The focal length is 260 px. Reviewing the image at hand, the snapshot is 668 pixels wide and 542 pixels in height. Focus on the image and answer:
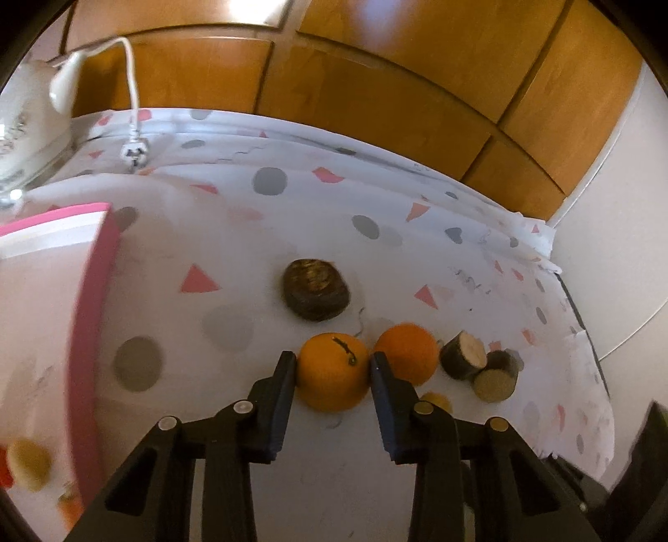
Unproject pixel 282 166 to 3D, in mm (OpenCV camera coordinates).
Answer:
(-46, -116, 218)

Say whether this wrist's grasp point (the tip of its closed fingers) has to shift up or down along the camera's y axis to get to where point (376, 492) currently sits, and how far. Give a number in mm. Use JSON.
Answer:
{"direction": "down", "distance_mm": 74}

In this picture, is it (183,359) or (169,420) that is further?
(183,359)

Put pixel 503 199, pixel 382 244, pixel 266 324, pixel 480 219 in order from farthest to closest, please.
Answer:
pixel 503 199, pixel 480 219, pixel 382 244, pixel 266 324

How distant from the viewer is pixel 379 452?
0.395ft

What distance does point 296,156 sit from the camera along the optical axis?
0.275 metres

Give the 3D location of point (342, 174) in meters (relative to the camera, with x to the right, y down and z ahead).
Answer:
(0.013, -0.136, 0.281)

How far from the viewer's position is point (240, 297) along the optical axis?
149mm

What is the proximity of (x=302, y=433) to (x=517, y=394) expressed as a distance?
206 mm

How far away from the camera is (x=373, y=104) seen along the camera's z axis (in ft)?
0.990

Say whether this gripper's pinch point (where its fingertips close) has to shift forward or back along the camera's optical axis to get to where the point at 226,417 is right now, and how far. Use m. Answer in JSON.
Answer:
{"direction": "back", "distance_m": 0.061}

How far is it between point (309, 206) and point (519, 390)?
272 millimetres

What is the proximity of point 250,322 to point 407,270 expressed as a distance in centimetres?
14.9

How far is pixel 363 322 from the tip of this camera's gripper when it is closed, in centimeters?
5.0

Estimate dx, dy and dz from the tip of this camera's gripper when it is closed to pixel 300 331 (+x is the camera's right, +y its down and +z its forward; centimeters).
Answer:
(-1.9, -1.0, 2.1)

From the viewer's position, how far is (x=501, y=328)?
23.3cm

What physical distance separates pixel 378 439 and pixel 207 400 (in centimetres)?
9.4

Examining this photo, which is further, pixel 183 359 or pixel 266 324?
pixel 266 324

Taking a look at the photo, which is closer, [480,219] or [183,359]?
[183,359]

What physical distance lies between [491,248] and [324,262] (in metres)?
0.292

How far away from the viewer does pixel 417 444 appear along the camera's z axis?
0.210ft

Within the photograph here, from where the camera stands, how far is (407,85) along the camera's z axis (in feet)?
0.909

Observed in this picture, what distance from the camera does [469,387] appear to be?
0.560ft

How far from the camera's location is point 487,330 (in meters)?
0.221

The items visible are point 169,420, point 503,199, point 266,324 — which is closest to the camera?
point 169,420

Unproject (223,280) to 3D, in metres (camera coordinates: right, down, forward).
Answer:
(-0.069, -0.006, 0.152)

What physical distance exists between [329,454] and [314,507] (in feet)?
0.101
